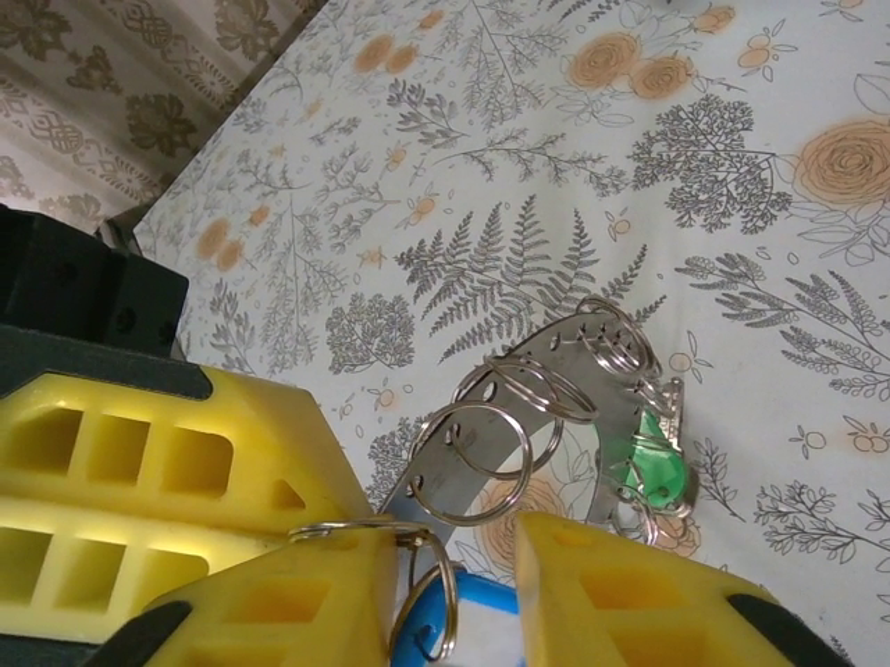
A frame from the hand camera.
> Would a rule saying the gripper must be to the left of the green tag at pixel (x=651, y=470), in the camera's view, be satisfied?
Yes
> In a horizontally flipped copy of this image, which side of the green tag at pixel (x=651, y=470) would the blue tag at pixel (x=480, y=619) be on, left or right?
Right
